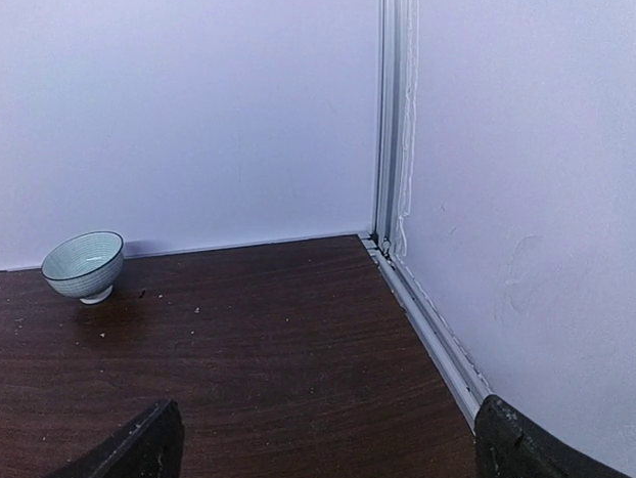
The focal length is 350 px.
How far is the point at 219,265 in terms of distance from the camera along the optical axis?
44.5cm

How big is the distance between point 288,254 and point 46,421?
35.6 centimetres

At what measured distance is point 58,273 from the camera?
0.345 m

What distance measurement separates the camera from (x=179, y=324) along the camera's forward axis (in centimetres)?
34.2

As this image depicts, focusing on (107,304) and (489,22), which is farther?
(107,304)

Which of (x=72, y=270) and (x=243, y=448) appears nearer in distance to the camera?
(x=243, y=448)

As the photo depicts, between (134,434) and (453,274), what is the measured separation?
368mm

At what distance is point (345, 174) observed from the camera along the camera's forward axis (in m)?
0.501

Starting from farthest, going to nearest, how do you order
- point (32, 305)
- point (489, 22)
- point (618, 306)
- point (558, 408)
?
point (32, 305) → point (489, 22) → point (558, 408) → point (618, 306)

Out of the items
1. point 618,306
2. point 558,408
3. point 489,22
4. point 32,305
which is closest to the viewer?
point 618,306

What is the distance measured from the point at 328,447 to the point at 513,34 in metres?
0.355

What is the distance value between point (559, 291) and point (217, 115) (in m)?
0.431

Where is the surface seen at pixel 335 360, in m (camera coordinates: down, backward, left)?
(0.110, -0.302, -0.016)

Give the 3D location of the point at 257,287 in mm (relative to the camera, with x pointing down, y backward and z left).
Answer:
(57, -403, 72)

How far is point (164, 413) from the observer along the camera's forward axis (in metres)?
0.084

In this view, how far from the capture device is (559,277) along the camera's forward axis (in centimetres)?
21.6

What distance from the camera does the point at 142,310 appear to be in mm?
359

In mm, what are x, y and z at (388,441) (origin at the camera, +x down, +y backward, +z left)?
(152, -227, -52)

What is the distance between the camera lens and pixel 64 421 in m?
0.218

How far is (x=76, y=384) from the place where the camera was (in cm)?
25.6

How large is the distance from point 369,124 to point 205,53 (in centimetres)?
24.7

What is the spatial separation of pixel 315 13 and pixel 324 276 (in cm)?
34.2
